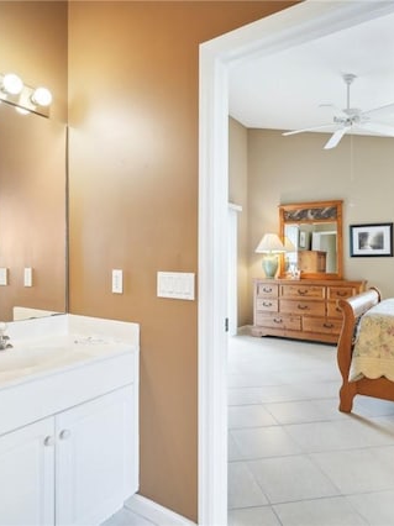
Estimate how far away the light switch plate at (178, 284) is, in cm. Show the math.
Endpoints: (156, 286), (195, 286)
Physical size ≈ 17.8 cm
Size in the image = 195 − 156 = 39 px
Focal length ≈ 360 px
Distance from the camera = focal length × physical size ÷ size in the image = 360 × 17.8 ÷ 39 = 164.3 cm
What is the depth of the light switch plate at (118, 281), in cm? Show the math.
Endpoints: (117, 268), (117, 294)
Physical size ≈ 12.7 cm
Size in the image = 294 − 268 = 26 px
Distance from the camera = focal length × physical size ÷ size in the image = 360 × 12.7 ÷ 26 = 175.8 cm
